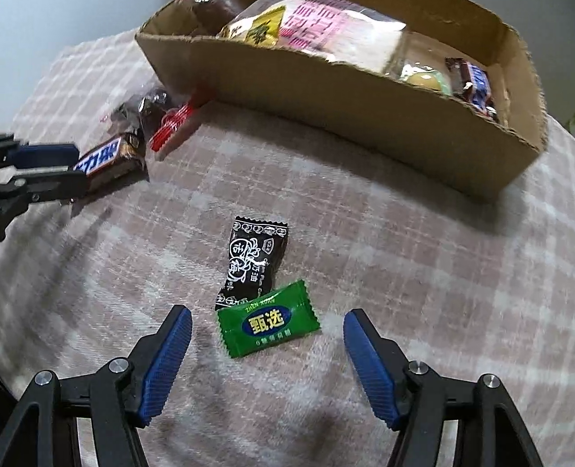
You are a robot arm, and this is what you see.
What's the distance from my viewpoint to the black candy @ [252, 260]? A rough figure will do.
~132 millimeters.
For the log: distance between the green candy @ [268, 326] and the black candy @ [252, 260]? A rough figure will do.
~33 millimeters.
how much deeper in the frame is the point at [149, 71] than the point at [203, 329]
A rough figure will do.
~73 millimeters.
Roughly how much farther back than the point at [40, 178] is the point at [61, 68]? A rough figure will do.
~139 millimeters.
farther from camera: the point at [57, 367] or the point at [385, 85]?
The point at [57, 367].
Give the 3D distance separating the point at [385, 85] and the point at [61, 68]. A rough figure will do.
~437 millimeters.
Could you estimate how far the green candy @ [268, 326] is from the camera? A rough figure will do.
~122 millimeters.
